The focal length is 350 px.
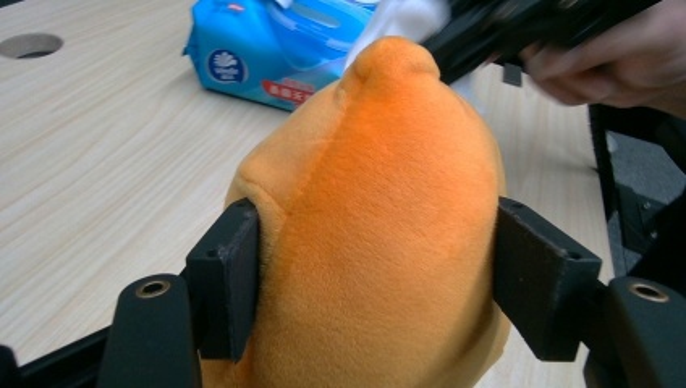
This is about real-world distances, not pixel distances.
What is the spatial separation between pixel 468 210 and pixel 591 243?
0.228 meters

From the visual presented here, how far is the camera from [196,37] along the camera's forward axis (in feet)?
0.900

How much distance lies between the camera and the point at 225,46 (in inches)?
10.58

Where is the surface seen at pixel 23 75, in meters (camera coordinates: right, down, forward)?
(-0.268, -0.100, 0.292)

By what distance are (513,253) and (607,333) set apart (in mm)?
22

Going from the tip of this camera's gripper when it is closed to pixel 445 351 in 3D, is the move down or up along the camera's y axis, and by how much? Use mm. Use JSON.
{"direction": "down", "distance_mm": 26}

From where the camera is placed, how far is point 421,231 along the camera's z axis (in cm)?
7.6

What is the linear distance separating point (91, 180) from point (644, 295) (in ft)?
0.912

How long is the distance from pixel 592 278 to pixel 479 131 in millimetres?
42

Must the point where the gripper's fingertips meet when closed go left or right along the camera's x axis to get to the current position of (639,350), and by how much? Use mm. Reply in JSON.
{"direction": "right", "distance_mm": 33}

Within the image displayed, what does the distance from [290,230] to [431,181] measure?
1.35 inches

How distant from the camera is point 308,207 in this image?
82 mm

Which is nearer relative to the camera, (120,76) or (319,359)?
(319,359)

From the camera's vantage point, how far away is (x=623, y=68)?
17.5cm

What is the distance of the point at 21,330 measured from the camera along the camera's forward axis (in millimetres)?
167

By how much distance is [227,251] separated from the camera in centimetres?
6.8

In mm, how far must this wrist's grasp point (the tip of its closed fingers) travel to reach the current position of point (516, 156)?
243

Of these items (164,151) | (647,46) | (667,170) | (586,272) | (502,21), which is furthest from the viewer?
(667,170)

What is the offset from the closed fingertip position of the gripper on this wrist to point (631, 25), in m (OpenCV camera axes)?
(0.113, -0.080, 0.035)

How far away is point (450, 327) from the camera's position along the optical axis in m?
0.075

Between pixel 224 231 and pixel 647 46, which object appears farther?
pixel 647 46

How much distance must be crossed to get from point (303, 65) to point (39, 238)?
7.80 inches

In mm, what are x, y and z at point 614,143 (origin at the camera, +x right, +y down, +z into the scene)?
(1176, -223, 1512)

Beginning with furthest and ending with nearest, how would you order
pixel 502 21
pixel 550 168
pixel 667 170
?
pixel 667 170 → pixel 550 168 → pixel 502 21

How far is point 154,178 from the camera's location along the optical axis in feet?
0.779

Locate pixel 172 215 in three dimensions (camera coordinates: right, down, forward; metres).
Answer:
(-0.107, 0.014, 0.220)

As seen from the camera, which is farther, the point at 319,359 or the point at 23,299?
the point at 23,299
